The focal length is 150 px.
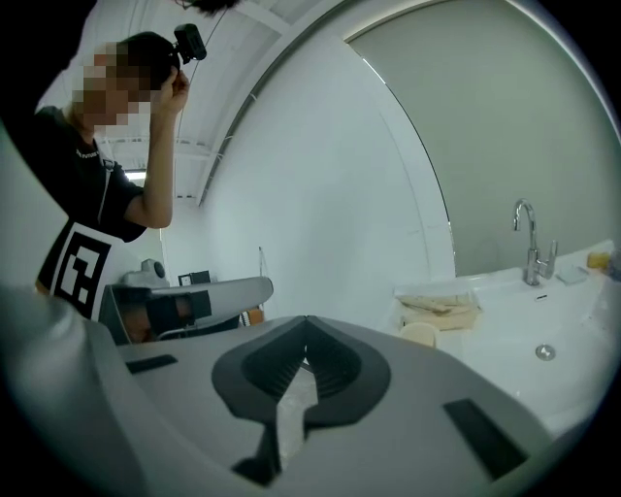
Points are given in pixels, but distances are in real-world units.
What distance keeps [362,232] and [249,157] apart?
1.31 m

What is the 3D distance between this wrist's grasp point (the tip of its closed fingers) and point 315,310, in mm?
823

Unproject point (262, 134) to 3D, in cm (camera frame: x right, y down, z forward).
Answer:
(-41.7, -98.1, 108.1)

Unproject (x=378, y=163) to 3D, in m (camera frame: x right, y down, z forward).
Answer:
(0.283, -0.335, 0.522)

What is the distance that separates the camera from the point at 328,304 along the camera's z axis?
78.2 cm

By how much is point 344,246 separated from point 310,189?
1.214 feet

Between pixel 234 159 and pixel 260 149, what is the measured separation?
70.0cm

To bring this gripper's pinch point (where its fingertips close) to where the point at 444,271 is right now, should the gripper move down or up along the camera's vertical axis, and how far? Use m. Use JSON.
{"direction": "down", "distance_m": 0.038}

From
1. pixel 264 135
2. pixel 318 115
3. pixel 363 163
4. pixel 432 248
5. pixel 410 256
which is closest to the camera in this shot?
pixel 432 248

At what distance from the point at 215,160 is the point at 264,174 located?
1.79 m

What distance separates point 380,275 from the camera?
1.877 ft

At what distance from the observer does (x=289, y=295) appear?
1.02 meters

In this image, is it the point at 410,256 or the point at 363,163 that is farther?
the point at 363,163

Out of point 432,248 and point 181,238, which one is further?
point 181,238

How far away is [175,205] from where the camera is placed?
9.570 feet

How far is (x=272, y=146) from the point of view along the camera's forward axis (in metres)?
0.99

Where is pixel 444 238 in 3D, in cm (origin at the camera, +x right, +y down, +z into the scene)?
(46.5, -2.4, 39.9)

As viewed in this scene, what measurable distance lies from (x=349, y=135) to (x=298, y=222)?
1.792ft

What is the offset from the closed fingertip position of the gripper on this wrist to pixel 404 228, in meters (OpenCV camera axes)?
(0.362, -0.116, 0.388)

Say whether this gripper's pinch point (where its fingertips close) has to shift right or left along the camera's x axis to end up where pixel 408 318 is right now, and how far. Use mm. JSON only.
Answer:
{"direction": "right", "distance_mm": 252}

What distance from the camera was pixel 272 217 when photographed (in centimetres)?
106.3

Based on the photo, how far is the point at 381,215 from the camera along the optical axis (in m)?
0.55

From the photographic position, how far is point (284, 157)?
0.91m

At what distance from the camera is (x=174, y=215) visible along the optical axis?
2.88m

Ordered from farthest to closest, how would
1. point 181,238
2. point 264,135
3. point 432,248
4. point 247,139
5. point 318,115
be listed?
1. point 181,238
2. point 247,139
3. point 264,135
4. point 318,115
5. point 432,248

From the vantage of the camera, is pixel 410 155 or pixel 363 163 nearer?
pixel 410 155

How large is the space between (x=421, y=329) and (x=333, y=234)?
0.55 meters
